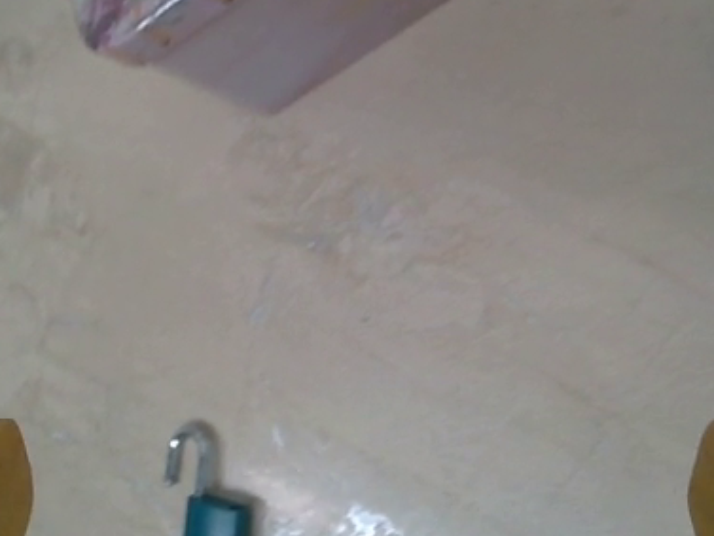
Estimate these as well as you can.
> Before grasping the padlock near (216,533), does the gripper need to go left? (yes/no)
yes
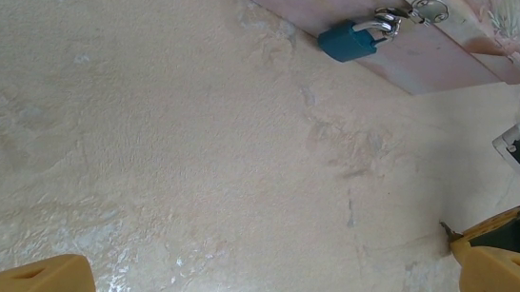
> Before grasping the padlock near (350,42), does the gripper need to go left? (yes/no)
no
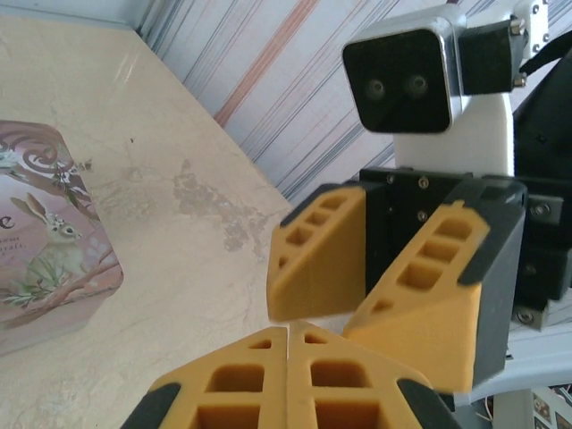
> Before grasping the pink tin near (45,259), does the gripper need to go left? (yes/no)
yes
